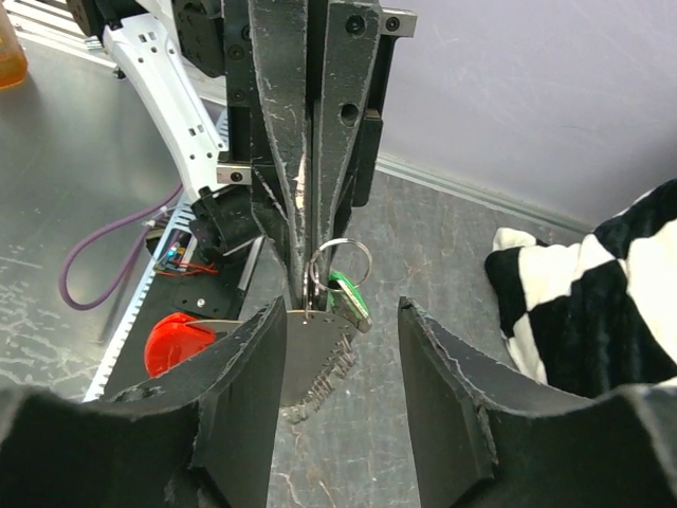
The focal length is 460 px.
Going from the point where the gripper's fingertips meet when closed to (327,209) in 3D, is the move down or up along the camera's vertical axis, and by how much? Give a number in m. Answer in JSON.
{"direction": "up", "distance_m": 0.035}

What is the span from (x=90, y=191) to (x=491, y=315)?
0.598 m

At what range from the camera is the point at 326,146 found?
0.180 meters

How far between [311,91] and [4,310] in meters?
0.523

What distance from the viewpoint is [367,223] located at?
2.331 ft

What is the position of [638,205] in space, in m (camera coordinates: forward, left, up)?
(0.599, -0.401, 0.064)

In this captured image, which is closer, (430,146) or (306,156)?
(306,156)

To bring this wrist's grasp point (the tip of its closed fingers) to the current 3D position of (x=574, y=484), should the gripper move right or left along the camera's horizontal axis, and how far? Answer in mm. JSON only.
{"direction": "right", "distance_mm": 20}

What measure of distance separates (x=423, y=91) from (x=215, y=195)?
15.62 inches

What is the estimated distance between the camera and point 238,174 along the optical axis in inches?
9.30

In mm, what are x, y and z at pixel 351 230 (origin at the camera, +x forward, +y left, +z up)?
(698, -21, 36)

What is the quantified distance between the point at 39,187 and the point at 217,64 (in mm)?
444

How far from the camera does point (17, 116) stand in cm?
64.8

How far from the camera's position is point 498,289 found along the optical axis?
68.0cm

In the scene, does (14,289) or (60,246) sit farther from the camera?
(60,246)

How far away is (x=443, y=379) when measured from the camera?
0.083 meters

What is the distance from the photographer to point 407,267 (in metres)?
0.690

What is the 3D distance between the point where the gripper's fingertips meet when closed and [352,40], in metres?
0.102

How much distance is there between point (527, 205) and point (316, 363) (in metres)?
0.770

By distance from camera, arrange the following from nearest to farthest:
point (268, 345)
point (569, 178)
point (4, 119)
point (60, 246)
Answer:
point (268, 345) → point (60, 246) → point (4, 119) → point (569, 178)

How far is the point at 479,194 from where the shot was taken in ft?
2.706

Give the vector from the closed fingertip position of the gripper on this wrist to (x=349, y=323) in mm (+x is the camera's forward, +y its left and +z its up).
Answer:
(31, -3, -10)

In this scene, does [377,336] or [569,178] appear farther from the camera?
[569,178]

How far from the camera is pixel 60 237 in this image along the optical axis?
584 mm

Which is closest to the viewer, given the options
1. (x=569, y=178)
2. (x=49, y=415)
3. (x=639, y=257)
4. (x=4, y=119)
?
(x=49, y=415)

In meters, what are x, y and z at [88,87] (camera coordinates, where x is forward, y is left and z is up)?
(0.701, 0.381, 0.254)

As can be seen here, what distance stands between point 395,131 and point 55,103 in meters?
0.529
